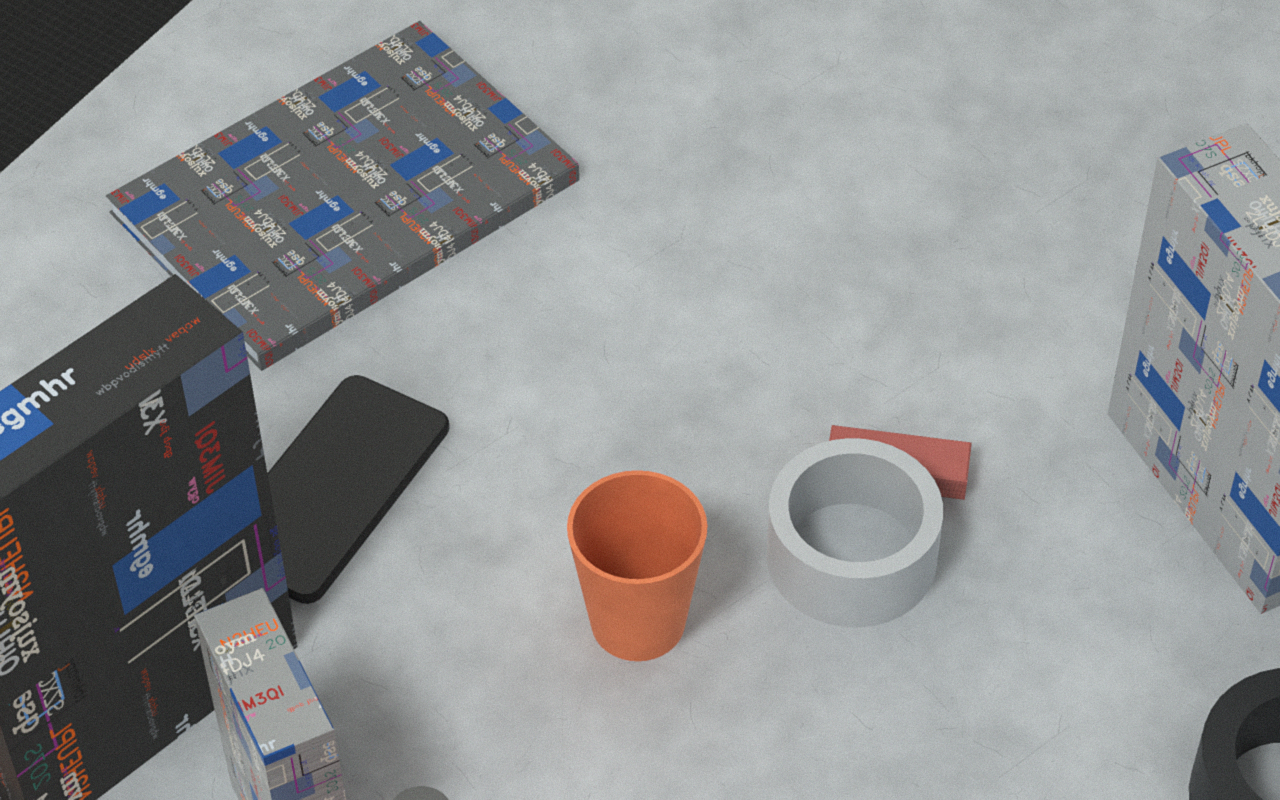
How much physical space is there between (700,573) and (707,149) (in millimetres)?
333

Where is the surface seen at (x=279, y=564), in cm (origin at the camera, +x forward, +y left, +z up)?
(156.3, 19.4, -8.8)

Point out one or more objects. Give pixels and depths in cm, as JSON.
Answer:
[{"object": "box", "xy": [266, 706], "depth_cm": 141.2}]

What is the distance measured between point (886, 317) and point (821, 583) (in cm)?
23.2

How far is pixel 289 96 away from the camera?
6.158 ft

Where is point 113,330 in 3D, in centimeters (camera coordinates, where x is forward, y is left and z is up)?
(141.4, 25.6, 3.4)

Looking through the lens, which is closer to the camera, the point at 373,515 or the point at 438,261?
the point at 373,515

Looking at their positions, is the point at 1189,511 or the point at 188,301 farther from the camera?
the point at 1189,511

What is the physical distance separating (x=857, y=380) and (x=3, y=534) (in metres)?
0.579

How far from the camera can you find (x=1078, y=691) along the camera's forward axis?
1.609 meters

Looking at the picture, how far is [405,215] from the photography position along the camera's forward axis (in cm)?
181.2

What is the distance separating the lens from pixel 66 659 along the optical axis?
1.468 m

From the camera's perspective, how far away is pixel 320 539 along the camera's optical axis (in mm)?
1666

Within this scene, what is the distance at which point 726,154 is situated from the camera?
6.118ft

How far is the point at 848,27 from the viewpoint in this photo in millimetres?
1937

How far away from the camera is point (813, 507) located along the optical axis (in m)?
1.682

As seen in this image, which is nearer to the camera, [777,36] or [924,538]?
[924,538]

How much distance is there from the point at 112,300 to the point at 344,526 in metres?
0.237
